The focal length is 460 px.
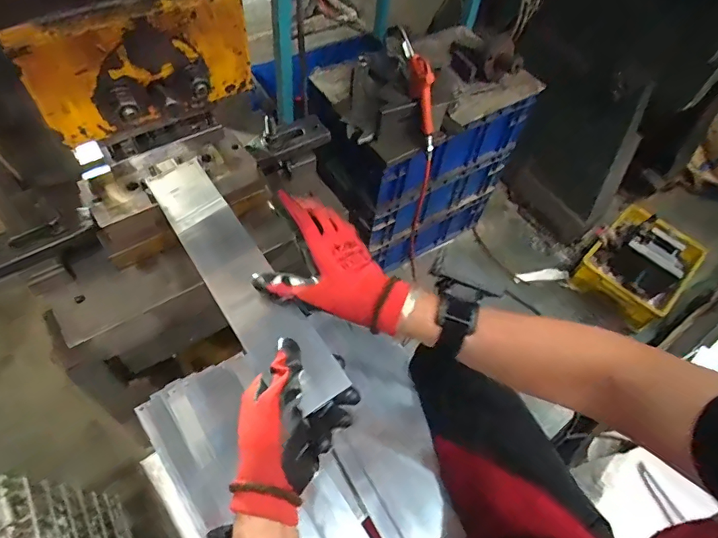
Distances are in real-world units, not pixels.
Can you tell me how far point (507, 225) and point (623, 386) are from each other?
4.074 feet

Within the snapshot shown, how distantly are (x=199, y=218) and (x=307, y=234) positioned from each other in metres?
0.14

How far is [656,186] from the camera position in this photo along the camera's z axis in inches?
63.04

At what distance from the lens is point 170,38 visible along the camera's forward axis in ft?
1.16

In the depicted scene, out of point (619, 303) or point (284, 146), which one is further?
point (619, 303)

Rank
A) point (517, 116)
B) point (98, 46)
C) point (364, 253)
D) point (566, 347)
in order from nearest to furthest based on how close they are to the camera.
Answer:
point (98, 46) < point (566, 347) < point (364, 253) < point (517, 116)

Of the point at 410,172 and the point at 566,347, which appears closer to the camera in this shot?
the point at 566,347

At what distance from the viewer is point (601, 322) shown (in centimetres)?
135.0

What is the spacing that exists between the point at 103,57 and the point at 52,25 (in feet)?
0.11

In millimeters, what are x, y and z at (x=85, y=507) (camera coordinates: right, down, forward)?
(-454, 397, 756)

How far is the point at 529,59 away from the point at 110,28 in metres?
1.33

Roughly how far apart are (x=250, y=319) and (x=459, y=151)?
2.696 feet

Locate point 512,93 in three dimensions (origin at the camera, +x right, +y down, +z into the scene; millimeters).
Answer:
(386, -440, 1142)

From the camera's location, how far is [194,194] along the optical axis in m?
0.52

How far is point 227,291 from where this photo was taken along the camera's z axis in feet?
1.47

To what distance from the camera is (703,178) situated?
150.4 cm

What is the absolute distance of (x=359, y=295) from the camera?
408 millimetres

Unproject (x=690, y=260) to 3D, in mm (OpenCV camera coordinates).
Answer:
(956, -24, 1312)

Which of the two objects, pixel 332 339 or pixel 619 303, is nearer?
pixel 332 339

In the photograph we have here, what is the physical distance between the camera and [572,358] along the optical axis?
38.4 centimetres

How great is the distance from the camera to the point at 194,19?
351mm

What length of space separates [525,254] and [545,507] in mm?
1108

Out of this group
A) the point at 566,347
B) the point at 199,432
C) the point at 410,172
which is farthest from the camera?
the point at 410,172
